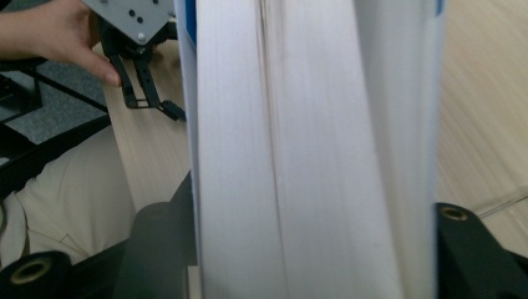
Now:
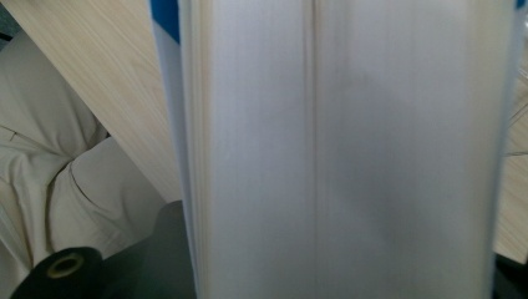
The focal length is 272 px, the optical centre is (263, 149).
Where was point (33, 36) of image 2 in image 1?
[128, 173]
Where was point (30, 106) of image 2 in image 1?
[92, 210]
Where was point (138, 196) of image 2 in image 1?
out of view
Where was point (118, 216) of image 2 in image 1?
out of view
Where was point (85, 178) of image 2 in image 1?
out of view
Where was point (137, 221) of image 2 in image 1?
out of view
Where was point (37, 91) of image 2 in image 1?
[105, 196]
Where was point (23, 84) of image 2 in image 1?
[95, 184]
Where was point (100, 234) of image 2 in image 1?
out of view
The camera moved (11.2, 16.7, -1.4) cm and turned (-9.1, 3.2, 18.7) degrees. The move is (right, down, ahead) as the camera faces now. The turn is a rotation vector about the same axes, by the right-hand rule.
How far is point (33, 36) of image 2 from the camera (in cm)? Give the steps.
Match in image 1: (128, 173)
Lens distortion: small
Corrected for the turn = (128, 173) rotated by (9.1, -3.2, -18.7) degrees = (119, 176)
Shift in y = 176 - 36 = 140 px
Pixels from centre = 176 - 149 = 27 px
Depth = (focal length * move down - pixels from centre * move ahead) / shift = (272 * 16.7 - 27 * (-1.4)) / 140 = (4542.4 - (-37.8)) / 140 = 4580.2 / 140 = 32.7 cm
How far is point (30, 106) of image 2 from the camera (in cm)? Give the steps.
Match in image 1: (92, 210)
Lens distortion: small
Corrected for the turn = (92, 210) rotated by (9.1, -3.2, -18.7) degrees = (99, 221)
Shift in y = 221 - 106 = 115 px
Pixels from centre = 221 - 149 = 72 px
Depth = (focal length * move down - pixels from centre * move ahead) / shift = (272 * 16.7 - 72 * (-1.4)) / 115 = (4542.4 - (-100.8)) / 115 = 4643.2 / 115 = 40.4 cm
